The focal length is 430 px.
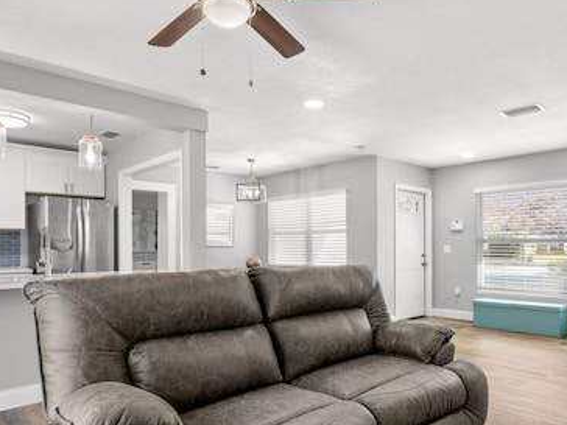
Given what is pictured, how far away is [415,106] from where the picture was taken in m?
4.12

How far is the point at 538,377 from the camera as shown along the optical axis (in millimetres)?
3626

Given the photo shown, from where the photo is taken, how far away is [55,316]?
5.91 ft

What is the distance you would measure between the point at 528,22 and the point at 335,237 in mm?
4652

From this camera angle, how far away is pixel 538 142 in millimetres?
5324

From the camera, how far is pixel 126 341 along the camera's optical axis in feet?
6.08

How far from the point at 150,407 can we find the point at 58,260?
15.1ft

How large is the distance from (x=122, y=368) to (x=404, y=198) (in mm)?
5650

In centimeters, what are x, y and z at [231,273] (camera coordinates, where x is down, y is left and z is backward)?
(34, 28, -234)

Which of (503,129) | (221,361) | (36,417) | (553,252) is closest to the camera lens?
(221,361)

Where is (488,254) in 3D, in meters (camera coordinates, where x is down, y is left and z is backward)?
(0.66, -3.15, -6.39)

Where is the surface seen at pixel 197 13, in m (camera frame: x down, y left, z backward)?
(-0.87, 0.37, -2.01)

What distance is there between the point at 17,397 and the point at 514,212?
20.6 ft

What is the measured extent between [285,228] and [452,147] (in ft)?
10.7

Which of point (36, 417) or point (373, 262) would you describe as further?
point (373, 262)

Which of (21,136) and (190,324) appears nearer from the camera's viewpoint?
(190,324)

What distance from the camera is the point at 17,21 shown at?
2.71 meters

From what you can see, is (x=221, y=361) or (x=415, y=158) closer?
(x=221, y=361)

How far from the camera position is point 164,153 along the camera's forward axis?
475 cm

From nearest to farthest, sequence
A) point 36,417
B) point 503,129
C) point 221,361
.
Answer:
point 221,361 → point 36,417 → point 503,129

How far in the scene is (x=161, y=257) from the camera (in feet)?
21.1

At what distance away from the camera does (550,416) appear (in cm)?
279

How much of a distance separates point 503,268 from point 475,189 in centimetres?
129
